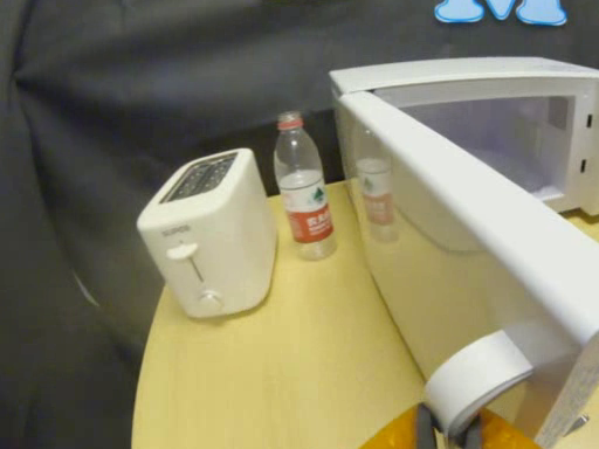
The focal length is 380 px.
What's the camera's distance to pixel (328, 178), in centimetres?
79.1 cm
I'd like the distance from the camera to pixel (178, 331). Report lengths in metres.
0.504 m
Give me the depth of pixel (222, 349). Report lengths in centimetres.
45.5 cm
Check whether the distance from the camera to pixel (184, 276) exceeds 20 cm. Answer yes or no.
yes
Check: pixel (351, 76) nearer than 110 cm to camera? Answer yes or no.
yes
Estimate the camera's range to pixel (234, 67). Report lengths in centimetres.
66.6 cm
